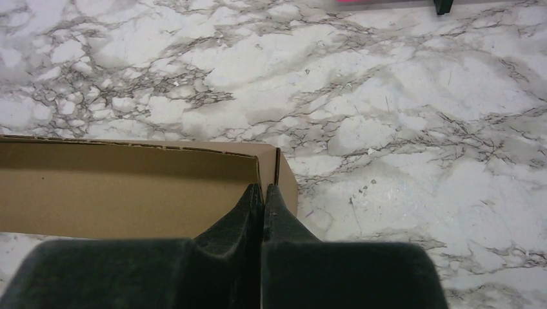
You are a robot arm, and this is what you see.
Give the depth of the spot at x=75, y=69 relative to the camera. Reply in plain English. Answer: Estimated at 0.427 m.
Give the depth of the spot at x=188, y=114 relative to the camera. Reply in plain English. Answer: Estimated at 0.382 m.
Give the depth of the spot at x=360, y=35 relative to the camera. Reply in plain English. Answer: Estimated at 0.373 m.
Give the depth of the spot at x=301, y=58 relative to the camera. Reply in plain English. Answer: Estimated at 0.377 m.
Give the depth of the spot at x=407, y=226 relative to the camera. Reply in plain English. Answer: Estimated at 0.313 m.
